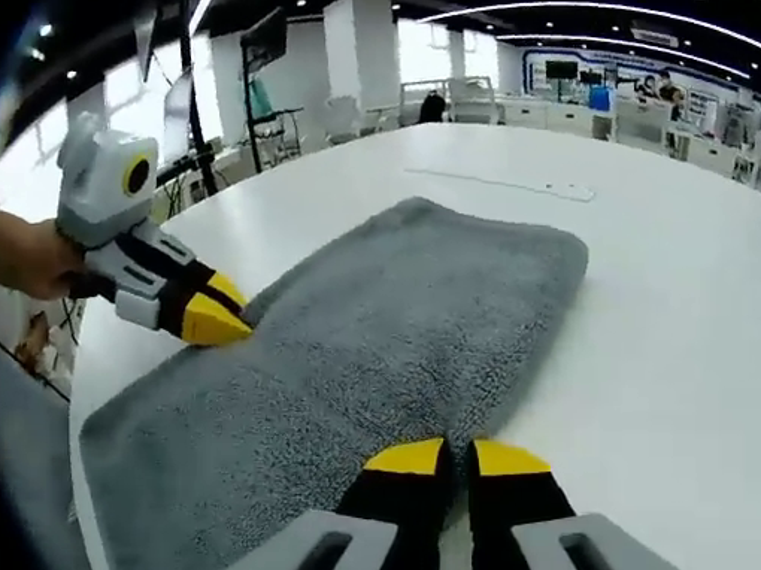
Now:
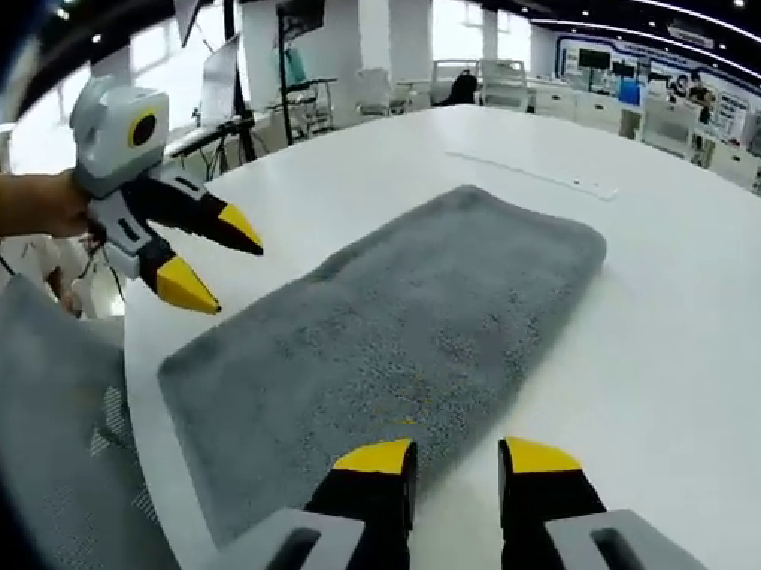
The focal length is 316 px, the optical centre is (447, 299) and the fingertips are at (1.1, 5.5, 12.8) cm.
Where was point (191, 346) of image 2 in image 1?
[113, 405]
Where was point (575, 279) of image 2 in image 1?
[555, 286]
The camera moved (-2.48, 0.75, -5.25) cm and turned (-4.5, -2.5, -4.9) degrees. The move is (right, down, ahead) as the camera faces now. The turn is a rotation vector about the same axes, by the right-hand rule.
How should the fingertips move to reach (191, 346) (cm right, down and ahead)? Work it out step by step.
Match in image 1: (113, 405)
Lens distortion: too large to triangulate
Depth by eye ≈ 17.8 cm
Right of the camera ≈ -19.3 cm
Down from the camera ≈ 3.6 cm
Offset = (right, down, depth) − fingertips = (-19.3, 3.6, 17.8) − (1.1, 5.5, 12.8) = (-20.4, -1.9, 5.0) cm
If I closed now, would that point be between the fingertips? no
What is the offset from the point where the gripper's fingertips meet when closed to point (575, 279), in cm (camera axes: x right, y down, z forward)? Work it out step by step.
Match in image 1: (555, 286)
Lens distortion: small
Without the rotation = (555, 286) rotated by (4.5, 2.5, 4.9) degrees = (573, 271)
Disparity in y = 271 − 279 = -8 px, too small to triangulate
Depth by eye ≈ 23.6 cm
Right of the camera ≈ 10.1 cm
Down from the camera ≈ -1.6 cm
Offset = (right, down, depth) − fingertips = (10.1, -1.6, 23.6) − (1.1, 5.5, 12.8) = (9.0, -7.1, 10.8) cm
If I closed now, would that point be between the fingertips? no
